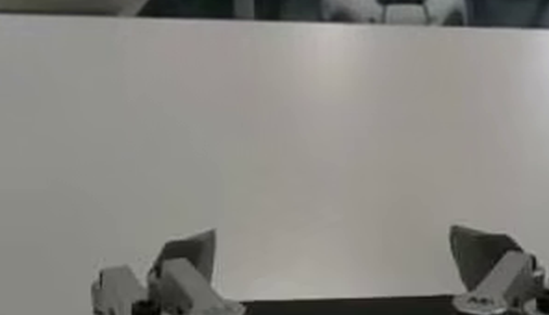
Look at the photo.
Question: Of pixel (54, 82) and pixel (258, 208), which is a longer way from the camera? Tell me briefly.
Answer: Looking at pixel (54, 82) and pixel (258, 208), the one further back is pixel (54, 82).

Question: Of pixel (451, 84) and pixel (180, 175), which is a longer way from the camera? Tell me briefly.
Answer: Looking at pixel (451, 84) and pixel (180, 175), the one further back is pixel (451, 84).

Question: Of pixel (54, 234) and pixel (60, 93), which is a longer way from the camera? Tell me briefly.
Answer: Looking at pixel (54, 234) and pixel (60, 93), the one further back is pixel (60, 93).

Question: How far does the camera sit from pixel (56, 232)? Tell me briefly.
Answer: In camera coordinates, pixel (56, 232) has a depth of 358 mm.

Question: Please estimate how far pixel (258, 208) lies from pixel (56, 232). Tell me briefly.
Answer: The 3D distance between pixel (258, 208) and pixel (56, 232) comes to 112 mm.

